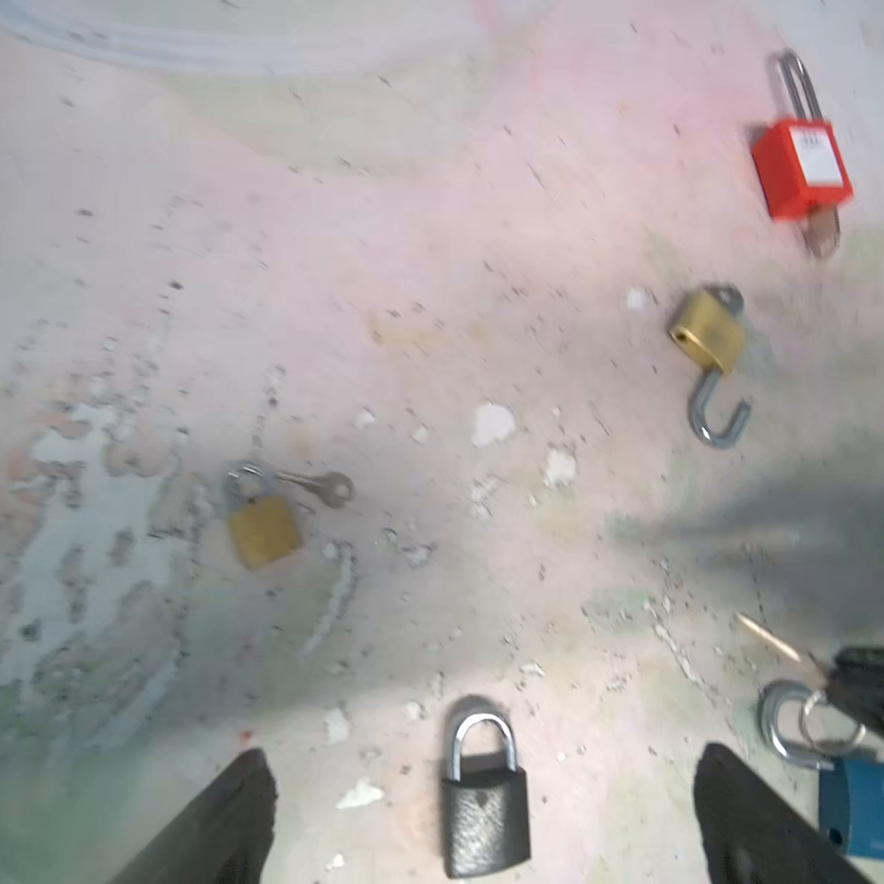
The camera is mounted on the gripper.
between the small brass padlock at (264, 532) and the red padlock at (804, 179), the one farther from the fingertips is the red padlock.
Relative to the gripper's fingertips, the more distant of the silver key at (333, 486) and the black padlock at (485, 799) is the silver key.
